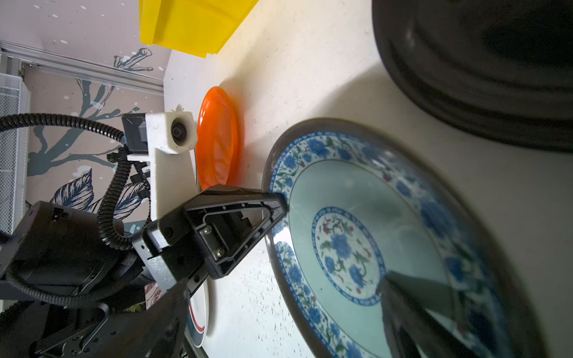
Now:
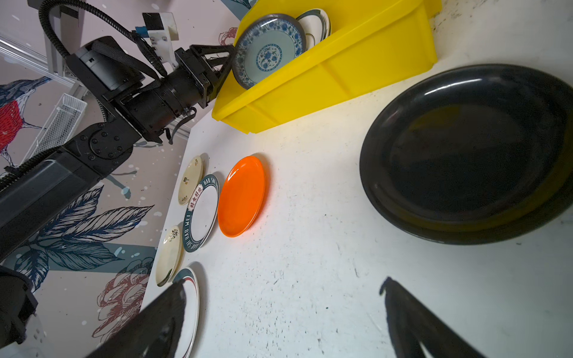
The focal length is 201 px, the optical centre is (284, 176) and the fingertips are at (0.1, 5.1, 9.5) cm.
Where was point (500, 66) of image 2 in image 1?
out of view
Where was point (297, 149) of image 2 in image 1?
[267, 50]
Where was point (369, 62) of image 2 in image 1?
out of view
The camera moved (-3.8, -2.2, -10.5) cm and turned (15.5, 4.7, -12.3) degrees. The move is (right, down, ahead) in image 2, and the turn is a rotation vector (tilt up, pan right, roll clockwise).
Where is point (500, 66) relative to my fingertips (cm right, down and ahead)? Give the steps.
Same point in image 1: out of view, so can't triangulate
Estimated depth: about 16.4 cm
Right of the camera: about 17.7 cm
Down from the camera: about -8.4 cm
Offset = (right, down, depth) - fingertips = (17.7, -8.4, 16.4) - (0.1, 5.1, 9.5) = (17.6, -13.5, 6.9) cm
Would closing now pinch that exact spot? no
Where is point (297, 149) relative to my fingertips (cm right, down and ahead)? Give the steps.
Same point in image 1: (267, 50)
Lens distortion: small, but non-square pixels can throw off triangulation
Estimated depth: about 33.9 cm
Right of the camera: about 2.2 cm
Down from the camera: about -4.4 cm
Offset = (right, down, depth) - fingertips = (2.2, -4.4, 33.9) - (0.1, 5.1, 9.5) = (2.1, -9.5, 24.4) cm
Would closing now pinch that exact spot? no
